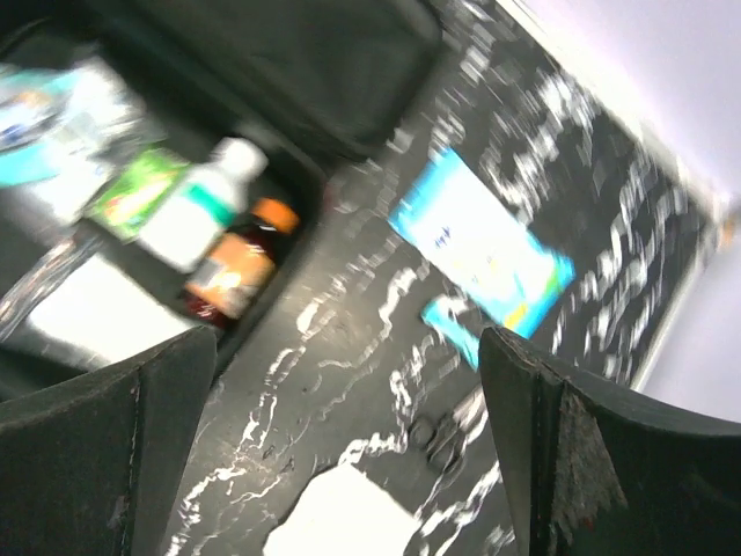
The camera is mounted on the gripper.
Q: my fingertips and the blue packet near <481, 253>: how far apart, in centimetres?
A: approx. 29.6cm
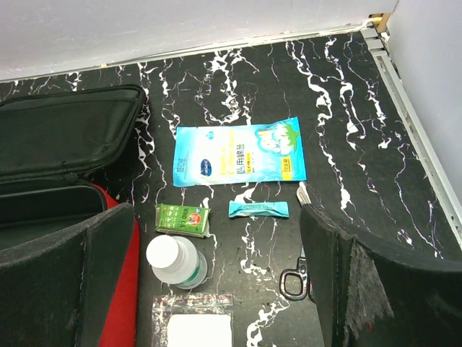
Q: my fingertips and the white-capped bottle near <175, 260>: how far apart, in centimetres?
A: approx. 11.9cm
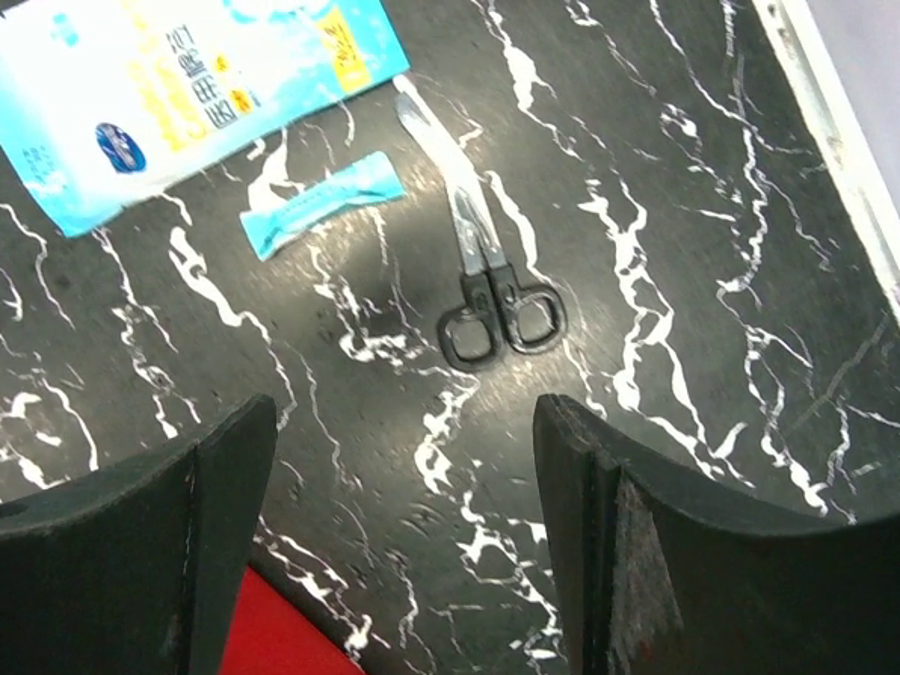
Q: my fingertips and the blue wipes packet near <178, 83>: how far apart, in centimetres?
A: approx. 19.2cm
